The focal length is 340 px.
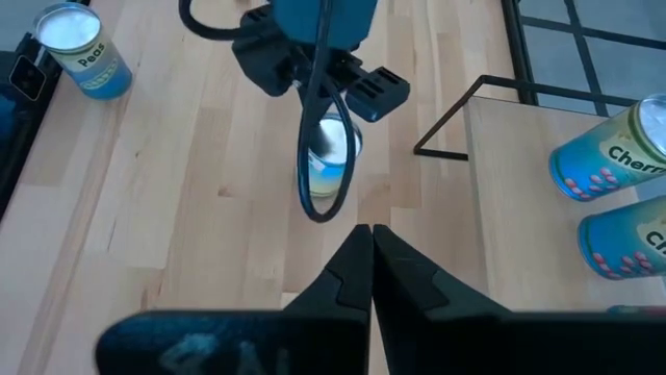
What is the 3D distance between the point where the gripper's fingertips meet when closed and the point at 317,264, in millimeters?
337

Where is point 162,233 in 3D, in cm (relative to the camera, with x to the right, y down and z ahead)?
(-20.8, 5.8, 41.4)

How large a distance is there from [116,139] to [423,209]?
1.408 feet

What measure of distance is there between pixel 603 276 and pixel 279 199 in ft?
1.211

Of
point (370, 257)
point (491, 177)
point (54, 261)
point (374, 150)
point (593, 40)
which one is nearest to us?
point (370, 257)

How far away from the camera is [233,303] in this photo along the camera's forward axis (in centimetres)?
40.2

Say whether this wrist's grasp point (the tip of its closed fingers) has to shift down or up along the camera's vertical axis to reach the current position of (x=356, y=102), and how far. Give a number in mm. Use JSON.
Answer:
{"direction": "up", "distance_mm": 88}

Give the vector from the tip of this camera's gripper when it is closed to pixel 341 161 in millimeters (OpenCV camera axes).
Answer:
(0, -46, 264)

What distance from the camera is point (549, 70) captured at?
5.944 ft

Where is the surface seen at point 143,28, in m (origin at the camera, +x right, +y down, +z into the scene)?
(-0.288, -0.240, 0.510)

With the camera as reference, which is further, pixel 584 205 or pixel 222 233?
pixel 222 233

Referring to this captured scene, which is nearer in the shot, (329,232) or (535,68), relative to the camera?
(329,232)

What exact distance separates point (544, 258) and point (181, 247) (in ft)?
1.318

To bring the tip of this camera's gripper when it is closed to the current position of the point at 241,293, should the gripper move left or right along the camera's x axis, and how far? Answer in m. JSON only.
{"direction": "left", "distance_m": 0.120}

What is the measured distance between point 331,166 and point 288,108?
174mm

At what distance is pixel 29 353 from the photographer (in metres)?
0.352

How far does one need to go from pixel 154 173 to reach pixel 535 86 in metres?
0.466

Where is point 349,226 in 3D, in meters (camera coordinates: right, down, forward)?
(0.022, 0.054, 0.460)

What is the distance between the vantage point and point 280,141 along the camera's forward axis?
48.5 cm

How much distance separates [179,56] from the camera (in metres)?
0.504

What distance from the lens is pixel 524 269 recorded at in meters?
0.323

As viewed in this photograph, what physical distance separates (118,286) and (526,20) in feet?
7.550

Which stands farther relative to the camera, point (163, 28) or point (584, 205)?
point (163, 28)

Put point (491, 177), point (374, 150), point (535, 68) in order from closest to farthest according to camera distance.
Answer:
point (491, 177) < point (374, 150) < point (535, 68)

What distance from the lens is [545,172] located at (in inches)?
14.48

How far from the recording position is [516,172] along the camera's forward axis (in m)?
0.361

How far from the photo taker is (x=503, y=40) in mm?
638
